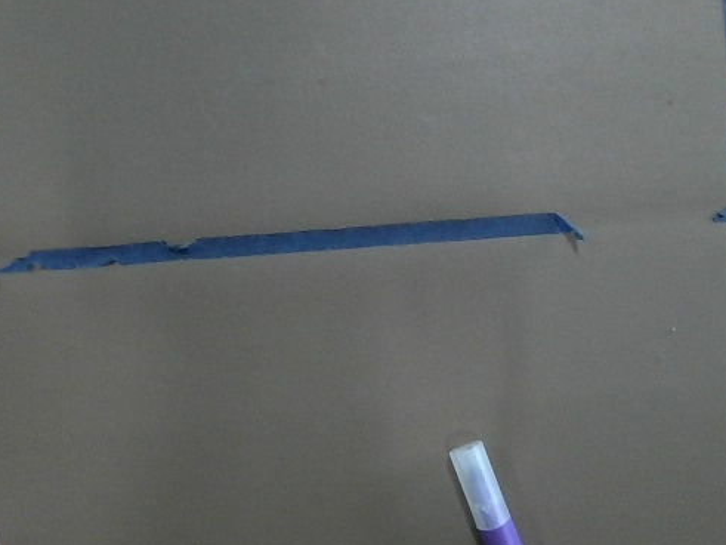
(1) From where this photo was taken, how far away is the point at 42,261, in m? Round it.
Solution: ~0.33 m
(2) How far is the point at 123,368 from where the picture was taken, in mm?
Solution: ~324 mm
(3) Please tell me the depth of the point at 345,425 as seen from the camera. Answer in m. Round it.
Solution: ~0.31 m
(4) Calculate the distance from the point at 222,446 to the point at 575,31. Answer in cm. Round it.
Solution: ~25 cm
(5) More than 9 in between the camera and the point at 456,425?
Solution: yes
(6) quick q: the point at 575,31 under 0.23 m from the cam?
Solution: no
